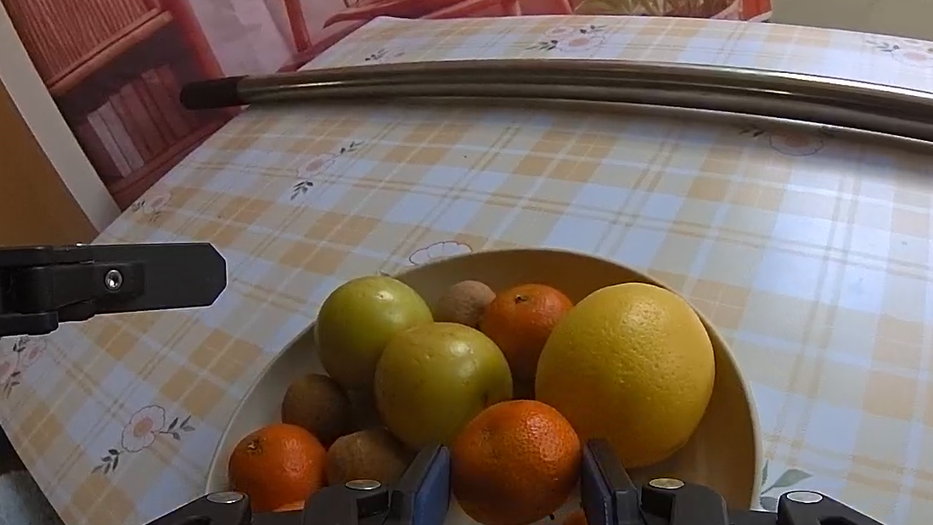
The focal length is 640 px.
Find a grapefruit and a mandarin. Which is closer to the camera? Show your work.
Grapefruit: at (624, 372), depth: about 17.9 cm
Mandarin: at (516, 461), depth: about 13.1 cm
Compare the depths: 13.1 < 17.9
Closer to the camera: mandarin
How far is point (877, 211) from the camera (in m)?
0.27
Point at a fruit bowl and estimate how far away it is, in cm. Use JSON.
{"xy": [739, 411], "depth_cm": 18.9}
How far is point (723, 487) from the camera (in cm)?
17.8
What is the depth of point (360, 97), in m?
0.50
